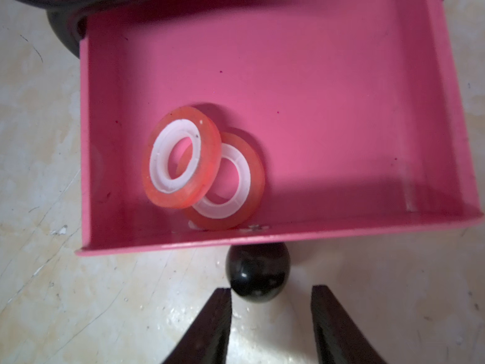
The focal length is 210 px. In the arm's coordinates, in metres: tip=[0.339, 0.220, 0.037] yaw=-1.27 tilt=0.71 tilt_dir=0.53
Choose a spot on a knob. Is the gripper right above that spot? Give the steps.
Knob: at (258, 274)
Going straight down, the gripper lands at: (269, 304)
Offset right in the picture: about -0.003 m
Offset up in the picture: about 0.014 m
Picture right, in the arm's axes = (cos(yaw), sin(yaw)) = (cos(-1.27), sin(-1.27)) = (0.296, -0.955)
Picture up, in the arm's axes = (-sin(yaw), cos(yaw)) = (0.955, 0.296)
Move = offset right * picture right + offset up * picture up = -0.003 * (0.296, -0.955) + 0.014 * (0.955, 0.296) = (0.012, 0.007) m
New position = tip + move = (0.339, 0.220) + (0.012, 0.007) = (0.351, 0.227) m
Distance to move = sqrt(0.012^2 + 0.007^2) = 0.014 m
Lined up (within 0.02 m)? 0.014 < 0.02, so yes
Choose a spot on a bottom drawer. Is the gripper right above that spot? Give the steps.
Bottom drawer: at (323, 97)
Going straight down, the gripper lands at: (269, 304)
Offset right in the picture: about 0.029 m
Offset up in the picture: about 0.098 m
Picture right, in the arm's axes = (cos(yaw), sin(yaw)) = (cos(-1.27), sin(-1.27)) = (0.296, -0.955)
Picture up, in the arm's axes = (-sin(yaw), cos(yaw)) = (0.955, 0.296)
Move = offset right * picture right + offset up * picture up = 0.029 * (0.296, -0.955) + 0.098 * (0.955, 0.296) = (0.102, 0.001) m
New position = tip + move = (0.339, 0.220) + (0.102, 0.001) = (0.441, 0.221) m
Distance to move = sqrt(0.102^2 + 0.001^2) = 0.102 m
Lined up (within 0.02 m)? 0.102 >= 0.02, so no
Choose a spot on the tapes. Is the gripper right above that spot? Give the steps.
Tapes: at (208, 171)
Going straight down, the gripper lands at: (269, 304)
Offset right in the picture: about -0.032 m
Offset up in the picture: about 0.059 m
Picture right, in the arm's axes = (cos(yaw), sin(yaw)) = (cos(-1.27), sin(-1.27)) = (0.296, -0.955)
Picture up, in the arm's axes = (-sin(yaw), cos(yaw)) = (0.955, 0.296)
Move = offset right * picture right + offset up * picture up = -0.032 * (0.296, -0.955) + 0.059 * (0.955, 0.296) = (0.047, 0.048) m
New position = tip + move = (0.339, 0.220) + (0.047, 0.048) = (0.386, 0.268) m
Distance to move = sqrt(0.047^2 + 0.048^2) = 0.067 m
Lined up (within 0.02 m)? 0.067 >= 0.02, so no
